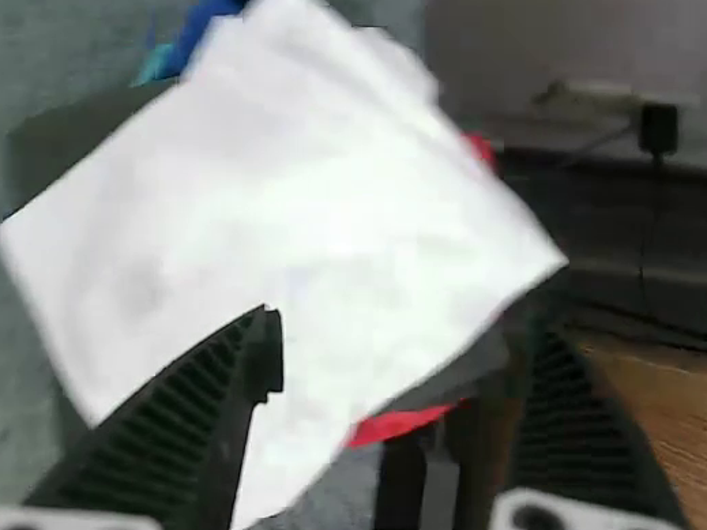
| estimated 3D distance, point (26,21) to the wooden floor at (699,423) (centimetres) | 34.8 |
| lens-to-point (120,48) distance (centimetres) | 29.8 |
| distance to point (26,21) minus distance to the wooden floor at (699,423) (centimetres) | 5.3 |
| 3D distance between point (120,48) and point (698,504) (centimetres) | 31.6 |
| measured depth of point (698,504) (centimetres) | 23.7 |
| more distant of point (334,484) / point (120,474) | point (334,484) |
| point (615,222) camera depth (centimetres) | 109.9 |
| measured depth of point (111,86) (centimetres) | 29.8 |
